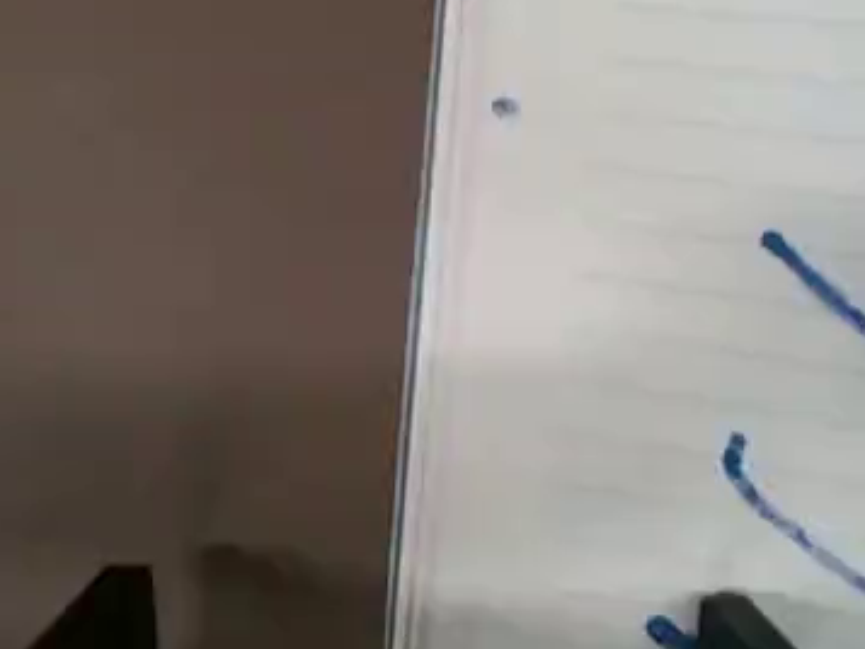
Could you estimate how far the notebook at x=834, y=303 is from the fingertips of the gripper?
[A] 2 centimeters [B] 8 centimeters [C] 4 centimeters [D] 1 centimeter
B
